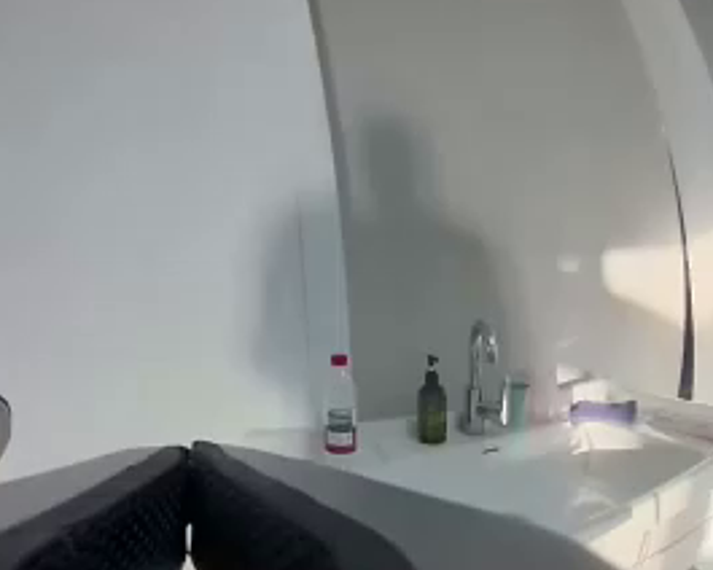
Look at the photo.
Please compute the straight-line distance between point (248, 229) and the tap near (482, 377). roughly 25 inches
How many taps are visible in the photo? There is one tap visible in the photo.
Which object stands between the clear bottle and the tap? A dark pump bottle stands between the clear bottle and the tap.
How far does the camera sit from the green bottle near (429, 404)? roughly 38 inches
The tap near (482, 377) is how far from the camera? roughly 40 inches
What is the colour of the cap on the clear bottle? The cap on the clear bottle is red.
At what distance from the camera does point (283, 332) appear? roughly 37 inches
